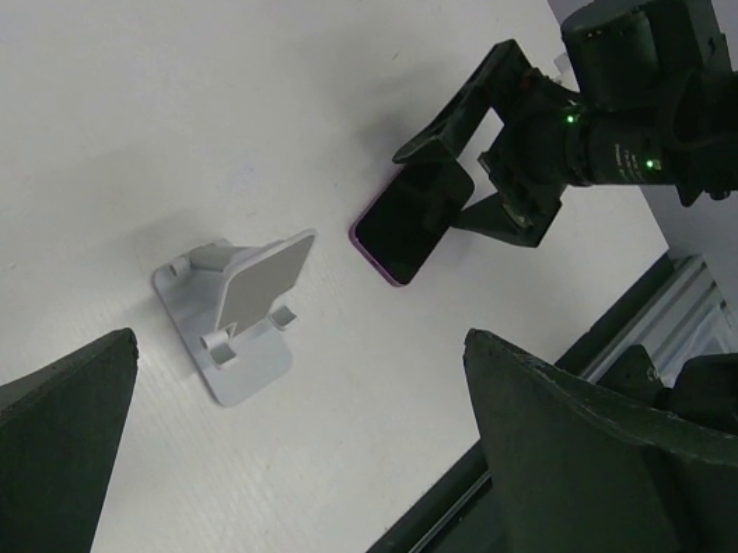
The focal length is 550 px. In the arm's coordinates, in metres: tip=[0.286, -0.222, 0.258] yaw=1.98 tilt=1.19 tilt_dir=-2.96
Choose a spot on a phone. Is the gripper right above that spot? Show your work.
Phone: at (401, 228)
Going straight down, the gripper lands at: (126, 385)
Offset right in the picture ≈ 0.222 m
Offset up in the picture ≈ 0.139 m
Picture right, in the arm's axes = (cos(yaw), sin(yaw)) = (cos(1.98), sin(1.98)) = (-0.398, 0.917)
Picture up, in the arm's axes = (-sin(yaw), cos(yaw)) = (-0.917, -0.398)
Move = offset right × picture right + offset up × picture up = 0.222 × (-0.398, 0.917) + 0.139 × (-0.917, -0.398) = (-0.216, 0.148) m
Goal = tip + move = (0.286, -0.222) + (-0.216, 0.148) = (0.070, -0.074) m
Distance to move = √((-0.216)² + 0.148²) = 0.262 m
Lined up (within 0.02 m)? 0.262 ≥ 0.02, so no
